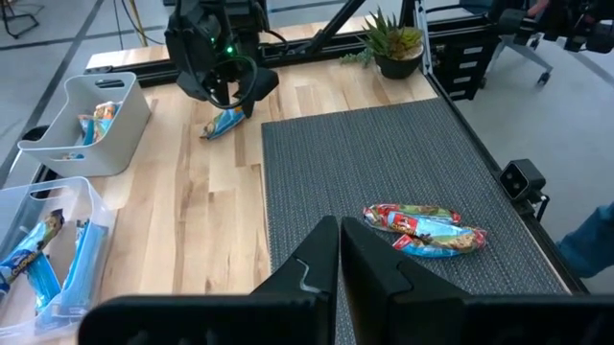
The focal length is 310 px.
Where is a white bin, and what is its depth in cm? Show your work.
Position in the image: (107, 154)
Endpoints: (58, 174), (135, 74)
Span in pixels = sqrt((135 - 58)**2 + (174 - 74)**2) = 126 px
Actual span ~ 22.1 cm
Distance from the camera = focal length * actual span / span in pixels = 310 * 22.1 / 126 = 54.4 cm
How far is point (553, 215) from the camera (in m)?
1.34
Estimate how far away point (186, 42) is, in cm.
39.5
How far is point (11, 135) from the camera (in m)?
1.89
